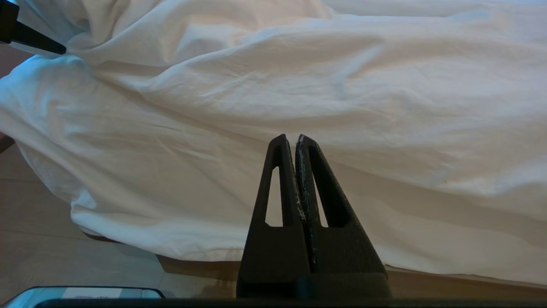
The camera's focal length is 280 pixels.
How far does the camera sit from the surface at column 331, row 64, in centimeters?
roughly 28.9cm

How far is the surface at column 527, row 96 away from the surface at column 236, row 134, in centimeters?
roughly 30.9cm

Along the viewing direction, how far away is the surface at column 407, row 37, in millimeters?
roughly 280mm

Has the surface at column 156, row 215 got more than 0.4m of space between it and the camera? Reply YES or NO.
YES

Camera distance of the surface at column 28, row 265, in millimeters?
roughly 757mm

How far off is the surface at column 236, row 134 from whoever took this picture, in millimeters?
roughly 354mm

